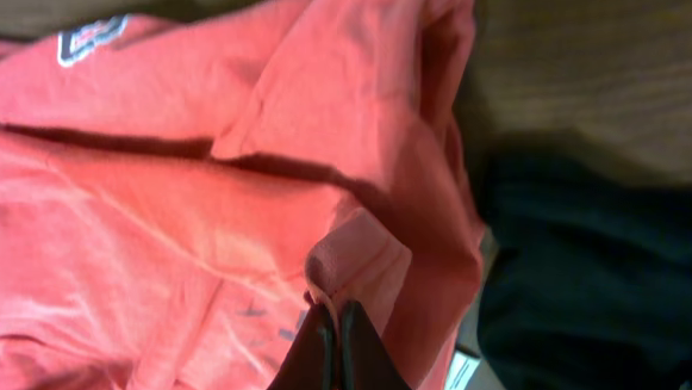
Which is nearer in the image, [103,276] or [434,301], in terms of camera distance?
[434,301]

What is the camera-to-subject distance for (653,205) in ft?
0.52

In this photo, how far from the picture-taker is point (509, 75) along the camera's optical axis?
0.547 ft

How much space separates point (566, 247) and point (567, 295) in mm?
22

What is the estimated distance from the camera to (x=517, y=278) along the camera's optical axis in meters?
0.17

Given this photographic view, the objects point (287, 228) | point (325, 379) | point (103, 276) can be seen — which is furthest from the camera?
point (103, 276)

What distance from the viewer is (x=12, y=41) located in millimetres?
206

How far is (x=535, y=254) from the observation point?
16.5 centimetres

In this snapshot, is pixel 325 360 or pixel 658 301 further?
pixel 658 301

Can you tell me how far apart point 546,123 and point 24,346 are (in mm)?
350

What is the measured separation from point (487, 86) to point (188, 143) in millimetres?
145

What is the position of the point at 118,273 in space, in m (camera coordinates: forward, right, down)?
(0.229, -0.138, 0.048)

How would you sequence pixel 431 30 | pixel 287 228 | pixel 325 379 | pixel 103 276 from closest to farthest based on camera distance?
pixel 325 379
pixel 431 30
pixel 287 228
pixel 103 276

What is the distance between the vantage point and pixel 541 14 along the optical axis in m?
0.16

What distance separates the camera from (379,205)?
170mm

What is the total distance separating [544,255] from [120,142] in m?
0.21

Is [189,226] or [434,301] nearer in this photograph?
[434,301]

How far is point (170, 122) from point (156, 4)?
5.9cm

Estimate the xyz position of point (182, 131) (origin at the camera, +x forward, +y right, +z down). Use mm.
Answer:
(191, -82, -32)

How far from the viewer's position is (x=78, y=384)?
25.7cm

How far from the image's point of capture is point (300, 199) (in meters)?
0.18

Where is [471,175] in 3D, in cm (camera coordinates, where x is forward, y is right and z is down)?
(18.0, 5.7, -0.9)

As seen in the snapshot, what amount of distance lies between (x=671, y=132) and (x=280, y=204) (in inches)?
6.61
